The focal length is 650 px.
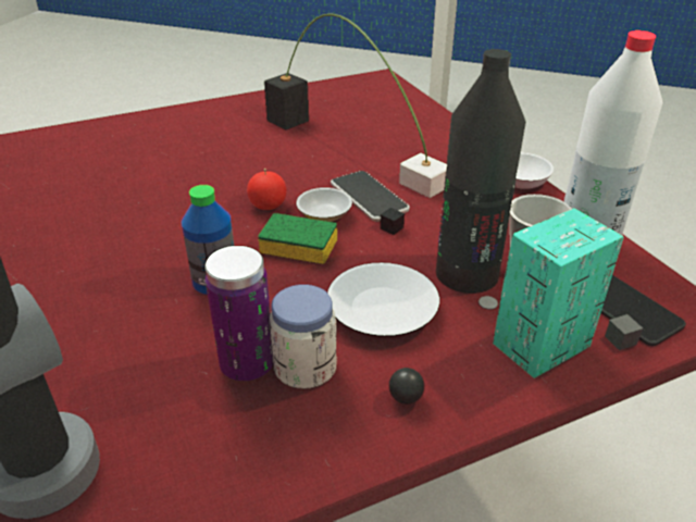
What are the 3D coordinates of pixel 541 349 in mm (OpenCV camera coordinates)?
(215, 99, 729)

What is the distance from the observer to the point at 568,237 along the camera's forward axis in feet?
2.296

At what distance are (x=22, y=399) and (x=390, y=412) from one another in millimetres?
365

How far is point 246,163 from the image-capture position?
1.175 m

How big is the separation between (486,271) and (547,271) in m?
0.185

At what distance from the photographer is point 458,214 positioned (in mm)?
819

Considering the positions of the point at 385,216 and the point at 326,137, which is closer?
the point at 385,216

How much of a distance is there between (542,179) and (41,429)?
0.815m

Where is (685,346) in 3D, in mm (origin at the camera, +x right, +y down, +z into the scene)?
(413, 104, 800)

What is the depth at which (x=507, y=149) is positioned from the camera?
0.757 meters

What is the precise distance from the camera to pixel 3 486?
60.2 cm

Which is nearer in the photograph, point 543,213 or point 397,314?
point 397,314

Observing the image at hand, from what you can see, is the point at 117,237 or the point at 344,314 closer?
the point at 344,314

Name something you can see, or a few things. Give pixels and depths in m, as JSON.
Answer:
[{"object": "plate", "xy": [383, 298], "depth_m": 0.867}, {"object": "cube", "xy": [623, 332], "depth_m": 0.781}, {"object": "bowl", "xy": [324, 203], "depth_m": 1.054}, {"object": "ball", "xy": [406, 385], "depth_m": 0.702}]

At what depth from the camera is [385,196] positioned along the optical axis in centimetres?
106.8

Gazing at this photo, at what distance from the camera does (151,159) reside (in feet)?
3.898

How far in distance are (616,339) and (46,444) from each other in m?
0.638

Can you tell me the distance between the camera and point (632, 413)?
1.695m
